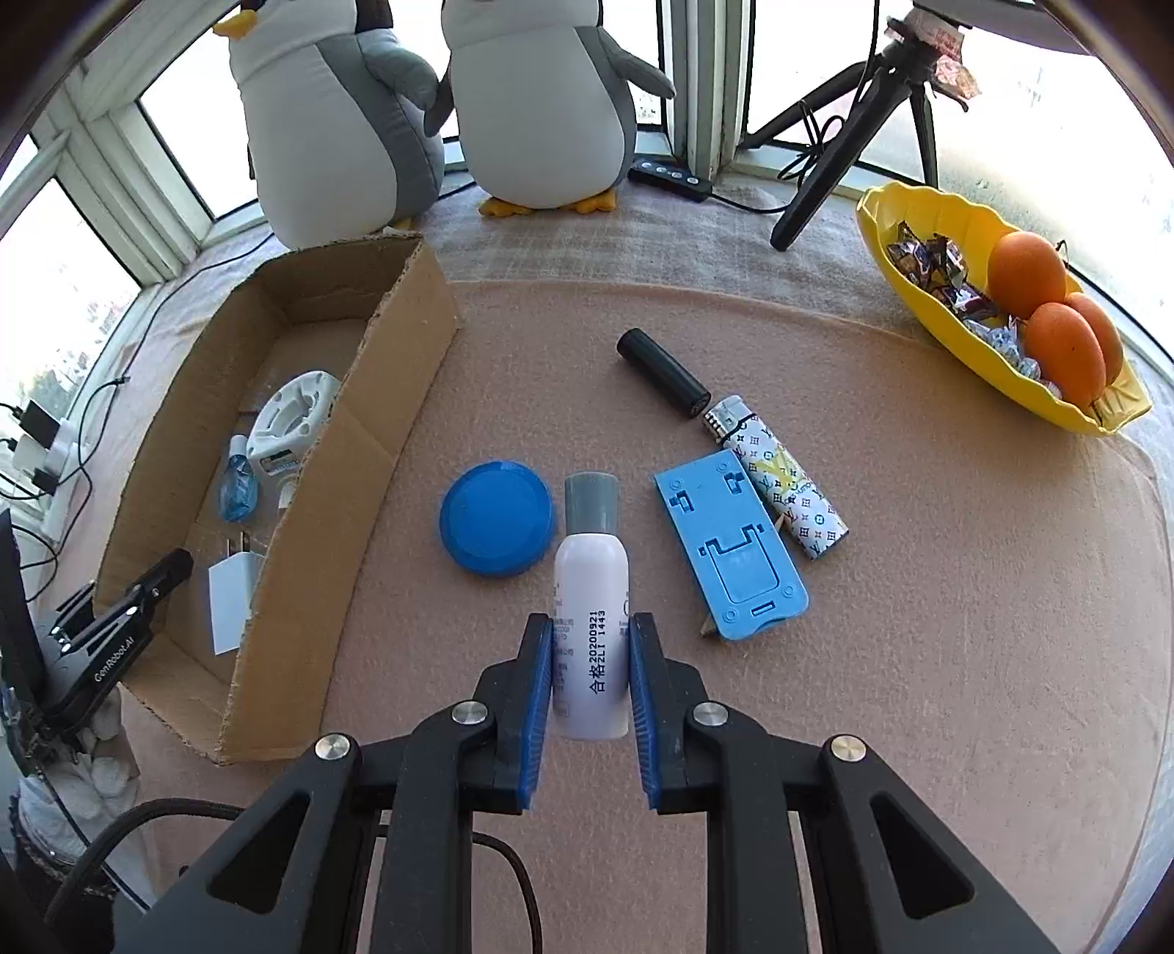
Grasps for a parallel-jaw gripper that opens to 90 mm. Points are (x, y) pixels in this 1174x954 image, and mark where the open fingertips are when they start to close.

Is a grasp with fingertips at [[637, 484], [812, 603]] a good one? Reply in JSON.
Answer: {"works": true}

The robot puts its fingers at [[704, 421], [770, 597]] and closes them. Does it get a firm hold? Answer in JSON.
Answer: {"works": false, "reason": "too_narrow"}

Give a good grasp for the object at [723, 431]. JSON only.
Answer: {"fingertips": [[655, 570], [814, 462]]}

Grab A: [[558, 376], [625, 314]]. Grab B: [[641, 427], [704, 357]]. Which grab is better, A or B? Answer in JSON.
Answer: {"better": "B", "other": "misses"}

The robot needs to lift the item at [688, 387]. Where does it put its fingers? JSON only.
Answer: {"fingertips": [[634, 398], [687, 359]]}

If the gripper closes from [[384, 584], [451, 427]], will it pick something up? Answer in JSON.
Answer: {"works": false, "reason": "misses"}

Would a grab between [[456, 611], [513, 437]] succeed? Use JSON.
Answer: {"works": true}

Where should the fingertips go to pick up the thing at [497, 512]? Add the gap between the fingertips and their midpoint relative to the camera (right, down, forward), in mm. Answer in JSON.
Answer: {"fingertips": [[439, 576], [562, 471]], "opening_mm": 72, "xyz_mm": [-39, 6, 195]}

